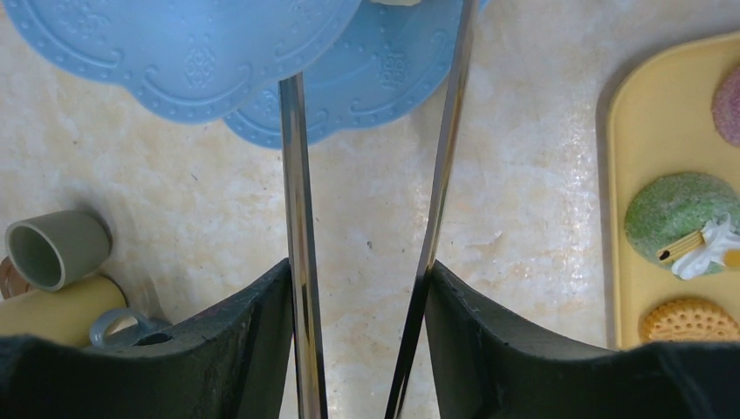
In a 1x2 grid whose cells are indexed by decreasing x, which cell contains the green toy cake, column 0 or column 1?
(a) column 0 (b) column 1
a

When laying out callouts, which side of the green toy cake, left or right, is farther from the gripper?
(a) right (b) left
a

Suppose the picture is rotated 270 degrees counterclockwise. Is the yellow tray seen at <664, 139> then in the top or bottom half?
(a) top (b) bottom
b

